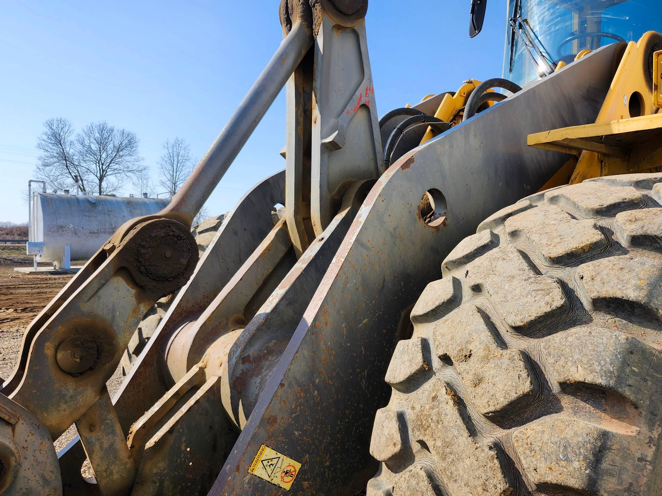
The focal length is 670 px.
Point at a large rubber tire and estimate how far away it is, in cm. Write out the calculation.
Pixel: (165, 302)
Edges: (122, 373), (221, 213)
Span in pixels = sqrt((221 - 122)^2 + (373 - 213)^2) = 188 px
True span: about 122.6 cm
Depth = focal length * true span / span in pixels = 670 * 122.6 / 188 = 436.9 cm
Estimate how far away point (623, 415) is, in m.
2.196
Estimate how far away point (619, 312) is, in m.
2.287
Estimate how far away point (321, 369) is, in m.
2.687
